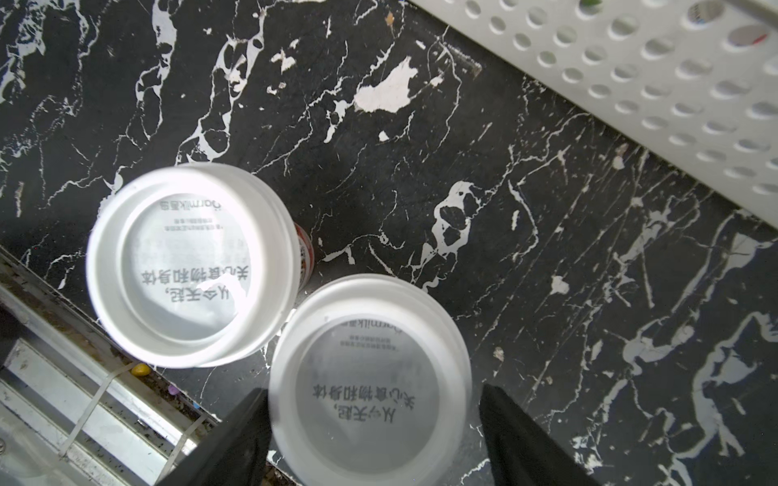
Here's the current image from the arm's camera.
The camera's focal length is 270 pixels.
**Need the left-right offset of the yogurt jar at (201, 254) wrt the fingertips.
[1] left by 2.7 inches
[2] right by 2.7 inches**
[1]

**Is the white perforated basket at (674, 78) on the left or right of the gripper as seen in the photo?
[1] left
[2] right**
[2]

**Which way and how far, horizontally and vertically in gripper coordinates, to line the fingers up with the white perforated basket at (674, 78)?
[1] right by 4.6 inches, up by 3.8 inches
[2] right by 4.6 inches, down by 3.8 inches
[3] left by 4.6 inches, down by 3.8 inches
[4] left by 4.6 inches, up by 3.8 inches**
[1]

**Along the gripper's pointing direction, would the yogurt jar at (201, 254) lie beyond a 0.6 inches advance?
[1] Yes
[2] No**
[1]

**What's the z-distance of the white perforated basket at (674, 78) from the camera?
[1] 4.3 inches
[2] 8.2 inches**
[1]

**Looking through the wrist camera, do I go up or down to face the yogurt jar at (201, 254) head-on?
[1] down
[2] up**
[2]

